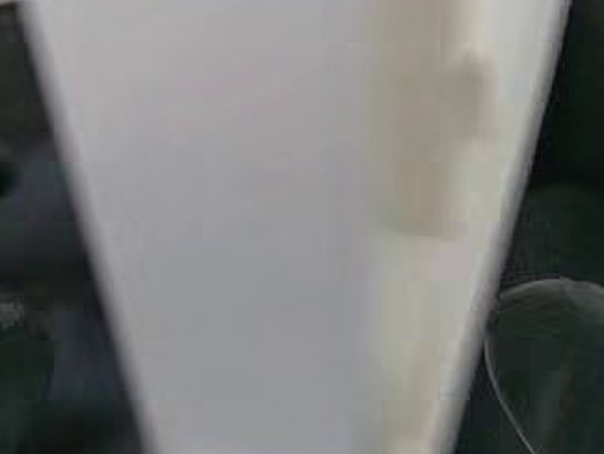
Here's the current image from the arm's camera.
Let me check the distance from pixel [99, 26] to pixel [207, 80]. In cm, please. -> 1.3cm.
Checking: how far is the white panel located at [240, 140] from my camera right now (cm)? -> 8.4cm.
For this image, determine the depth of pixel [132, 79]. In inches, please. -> 3.2in.
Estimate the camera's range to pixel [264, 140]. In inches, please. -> 3.3in.
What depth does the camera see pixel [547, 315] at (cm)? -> 9.3cm.
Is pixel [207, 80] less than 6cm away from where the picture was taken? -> No.
